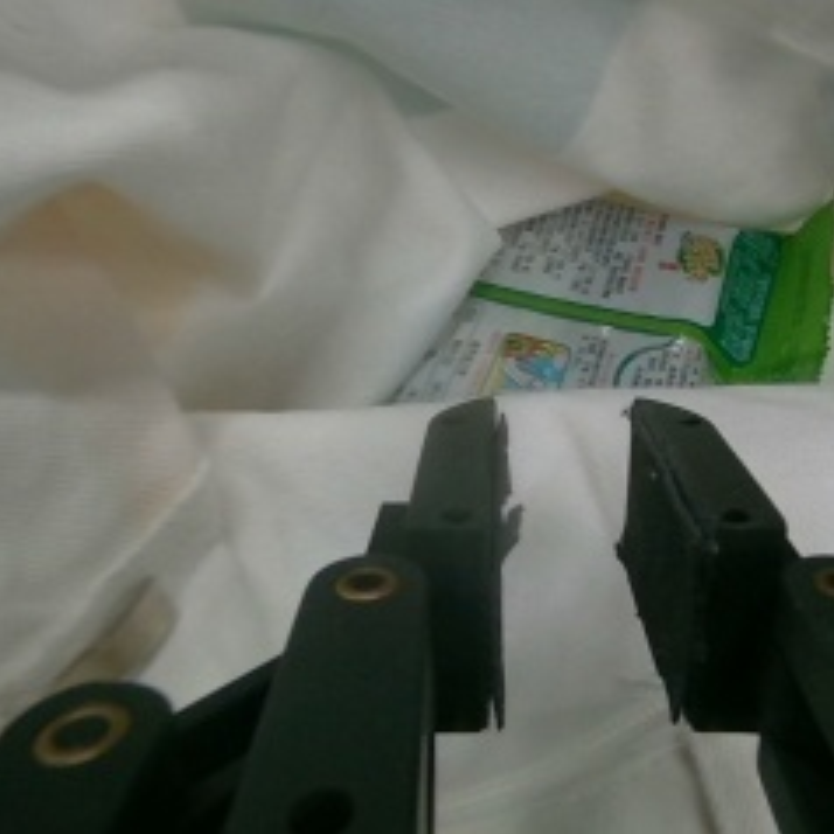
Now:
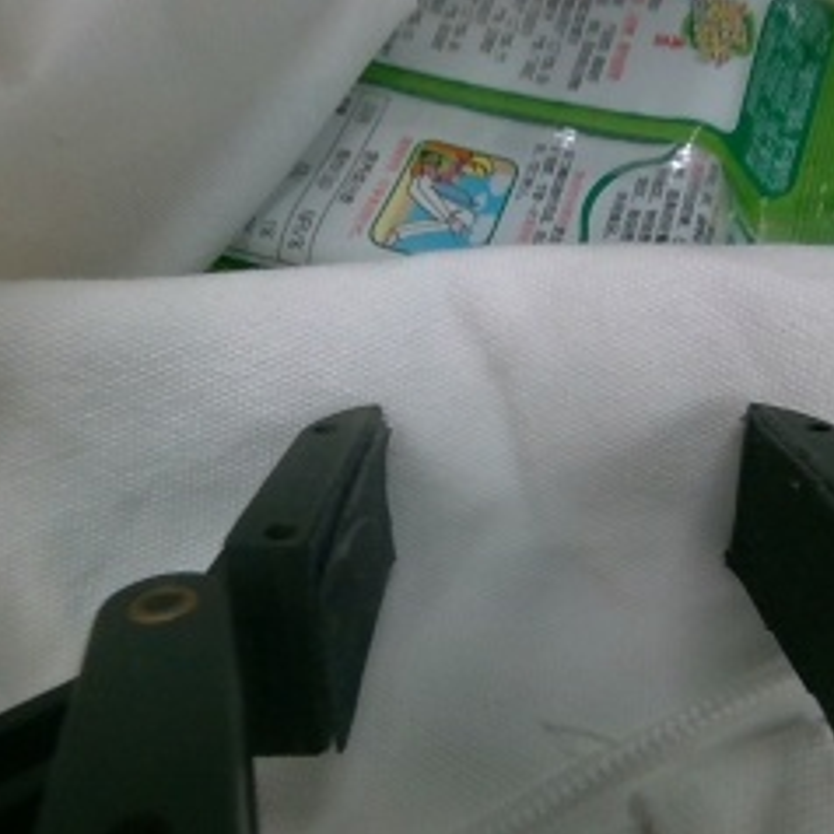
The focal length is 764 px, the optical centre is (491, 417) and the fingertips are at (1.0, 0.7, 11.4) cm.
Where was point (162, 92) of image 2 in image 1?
[347, 307]
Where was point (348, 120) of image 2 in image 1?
[460, 320]
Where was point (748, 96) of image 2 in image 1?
[721, 300]
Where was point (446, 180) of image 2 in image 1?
[524, 359]
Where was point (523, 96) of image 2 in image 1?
[573, 303]
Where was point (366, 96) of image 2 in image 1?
[471, 304]
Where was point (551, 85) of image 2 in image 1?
[591, 295]
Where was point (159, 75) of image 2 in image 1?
[344, 296]
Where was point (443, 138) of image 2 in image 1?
[521, 331]
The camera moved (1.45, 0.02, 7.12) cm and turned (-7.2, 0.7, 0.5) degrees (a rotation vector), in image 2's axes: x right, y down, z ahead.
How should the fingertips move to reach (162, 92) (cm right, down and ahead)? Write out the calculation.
Match in image 1: (347, 307)
Lens distortion: small
With the camera's turn undone = (347, 307) rotated by (7.2, -0.7, -0.5) degrees = (332, 208)
Disparity in x = 332 - 162 = 170 px
Pixels from centre = 332 - 491 = -159 px
Depth = (focal length · move right - pixels from centre · move ahead) / disparity = (764 · 1.45 - (-159) · 7.12) / 170 = (1107.8 - (-1132.08)) / 170 = 2239.88 / 170 = 13.2 cm
Right of the camera = (x - centre x) · depth / focal length = (162 - 491) · 13.2 / 764 = -5.7 cm
Down from the camera = (y - centre y) · depth / focal length = (92 - 417) · 13.2 / 764 = -5.6 cm
From the fingertips = (right, down, depth) - fingertips = (-5.7, -5.6, 13.2) - (1.0, 0.7, 11.4) = (-6.7, -6.3, 1.8) cm
Would closing now pinch that exact spot? no
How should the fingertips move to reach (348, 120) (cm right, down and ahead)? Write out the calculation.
Match in image 1: (460, 320)
Lens distortion: small
With the camera's turn undone = (460, 320) rotated by (7.2, -0.7, -0.5) degrees = (448, 221)
Disparity in y = 221 - 120 = 101 px
Pixels from centre = 221 - 417 = -196 px
Depth = (focal length · move down - pixels from centre · move ahead) / disparity = (764 · 0.02 - (-196) · 7.12) / 101 = (15.28 - (-1395.52)) / 101 = 1410.8 / 101 = 14.0 cm
Right of the camera = (x - centre x) · depth / focal length = (348 - 491) · 14.0 / 764 = -2.6 cm
Down from the camera = (y - centre y) · depth / focal length = (120 - 417) · 14.0 / 764 = -5.4 cm
From the fingertips = (right, down, depth) - fingertips = (-2.6, -5.4, 14.0) - (1.0, 0.7, 11.4) = (-3.6, -6.1, 2.6) cm
Would closing now pinch that exact spot? no
